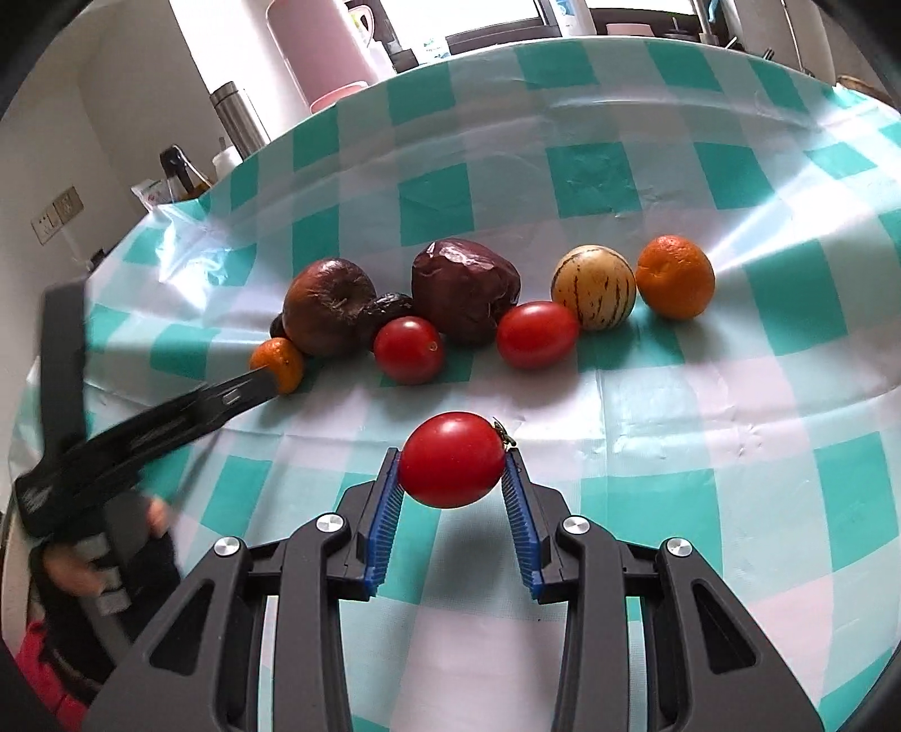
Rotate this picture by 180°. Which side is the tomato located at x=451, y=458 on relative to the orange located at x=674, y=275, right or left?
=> right
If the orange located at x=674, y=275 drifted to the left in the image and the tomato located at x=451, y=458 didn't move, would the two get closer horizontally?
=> yes
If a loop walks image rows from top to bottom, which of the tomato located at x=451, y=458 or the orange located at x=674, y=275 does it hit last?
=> the tomato
